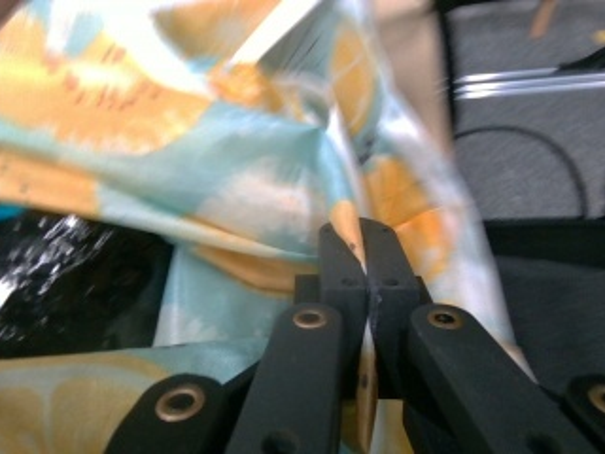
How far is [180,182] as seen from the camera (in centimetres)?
14.4

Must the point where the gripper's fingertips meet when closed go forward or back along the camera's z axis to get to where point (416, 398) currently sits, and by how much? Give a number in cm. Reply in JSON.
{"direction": "back", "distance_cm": 3.9}

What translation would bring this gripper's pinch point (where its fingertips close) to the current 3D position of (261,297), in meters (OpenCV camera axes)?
(-0.026, 0.016, 0.024)

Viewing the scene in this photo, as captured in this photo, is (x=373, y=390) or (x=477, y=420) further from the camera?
(x=373, y=390)

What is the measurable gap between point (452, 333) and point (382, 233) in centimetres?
4.2

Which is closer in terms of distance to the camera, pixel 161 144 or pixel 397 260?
pixel 397 260

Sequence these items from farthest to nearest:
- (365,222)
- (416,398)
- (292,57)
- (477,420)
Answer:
(292,57) → (365,222) → (416,398) → (477,420)

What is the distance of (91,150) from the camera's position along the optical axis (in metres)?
0.146

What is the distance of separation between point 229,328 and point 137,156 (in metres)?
0.068

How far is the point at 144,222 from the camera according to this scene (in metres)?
0.143

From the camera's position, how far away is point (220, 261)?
5.63 inches

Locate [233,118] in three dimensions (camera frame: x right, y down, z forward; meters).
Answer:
(-0.025, -0.040, 0.150)

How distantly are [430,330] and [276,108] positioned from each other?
0.120 metres

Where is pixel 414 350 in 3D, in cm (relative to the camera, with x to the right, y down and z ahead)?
(1.9, 2.1, 7.0)

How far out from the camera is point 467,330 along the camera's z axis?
2.74 inches

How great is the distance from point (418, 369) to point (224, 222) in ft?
0.295

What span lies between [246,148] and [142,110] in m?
0.042

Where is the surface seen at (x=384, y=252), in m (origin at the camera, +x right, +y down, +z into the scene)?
(0.019, 0.006, 0.093)

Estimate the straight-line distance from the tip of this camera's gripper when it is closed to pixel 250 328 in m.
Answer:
0.042

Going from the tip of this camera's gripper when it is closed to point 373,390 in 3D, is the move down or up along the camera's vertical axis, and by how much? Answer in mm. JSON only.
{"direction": "down", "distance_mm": 24}

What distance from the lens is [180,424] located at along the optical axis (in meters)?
0.055

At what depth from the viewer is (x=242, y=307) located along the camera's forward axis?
0.443ft

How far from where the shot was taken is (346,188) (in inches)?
4.81

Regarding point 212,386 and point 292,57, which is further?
point 292,57

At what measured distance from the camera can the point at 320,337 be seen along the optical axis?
68 millimetres

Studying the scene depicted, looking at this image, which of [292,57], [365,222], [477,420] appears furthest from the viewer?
[292,57]
